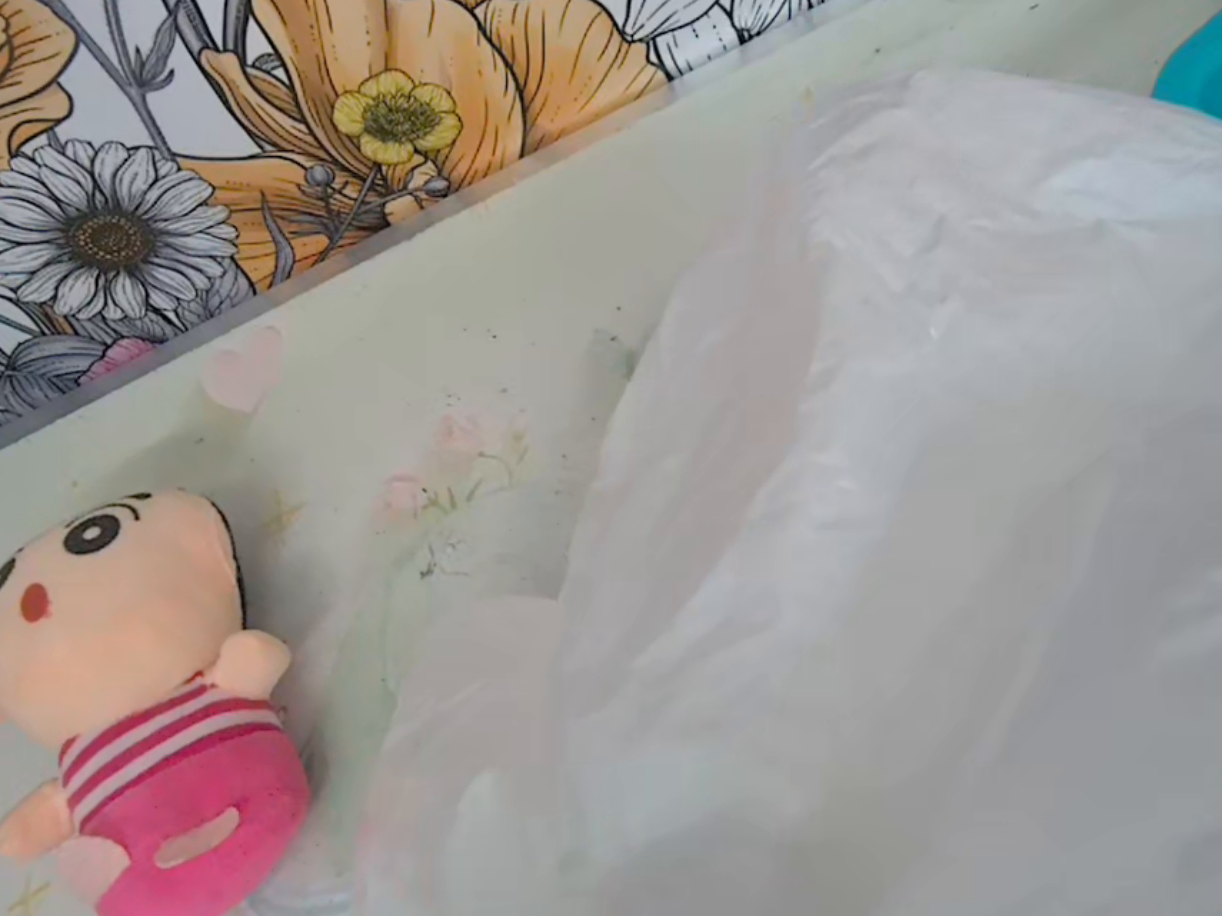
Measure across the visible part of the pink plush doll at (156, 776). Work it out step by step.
Actual size ≈ 16.5 cm
Endpoints: (39, 537), (223, 913)
Size in the image = √((223 − 39)² + (913 − 537)²) = 419 px
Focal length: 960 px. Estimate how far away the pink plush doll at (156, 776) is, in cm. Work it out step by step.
Depth = focal length × actual size ÷ size in the image = 960 × 16.5 ÷ 419 = 37.8 cm
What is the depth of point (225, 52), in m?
0.45
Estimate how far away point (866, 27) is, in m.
0.50
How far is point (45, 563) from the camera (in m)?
0.40
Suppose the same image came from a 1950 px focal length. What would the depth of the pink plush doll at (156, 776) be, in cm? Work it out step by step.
Depth = focal length × actual size ÷ size in the image = 1950 × 16.5 ÷ 419 = 76.8 cm
